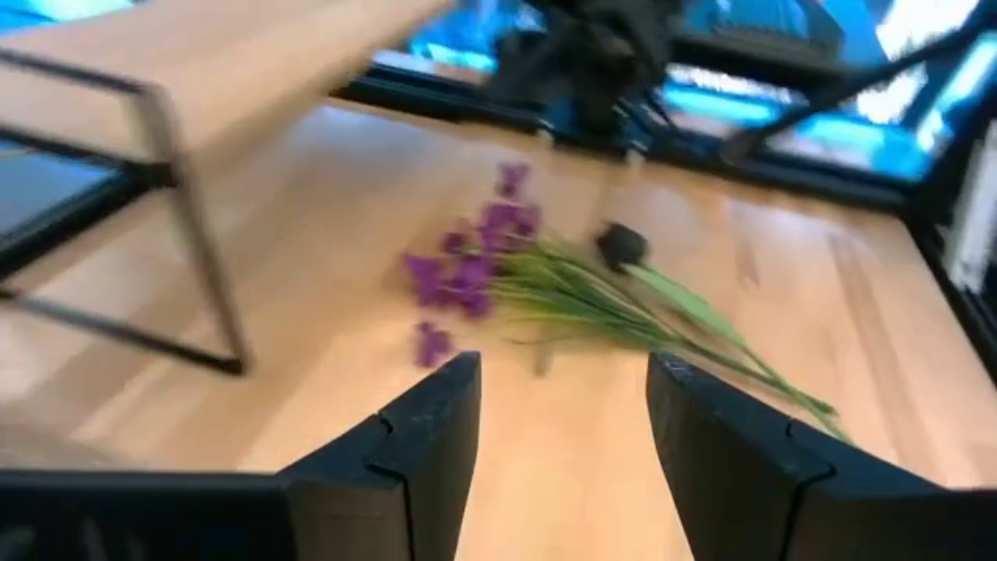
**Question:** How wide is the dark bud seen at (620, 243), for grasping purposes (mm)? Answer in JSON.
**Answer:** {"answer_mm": 38}

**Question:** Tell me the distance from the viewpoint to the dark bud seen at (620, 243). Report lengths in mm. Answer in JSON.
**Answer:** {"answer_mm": 409}

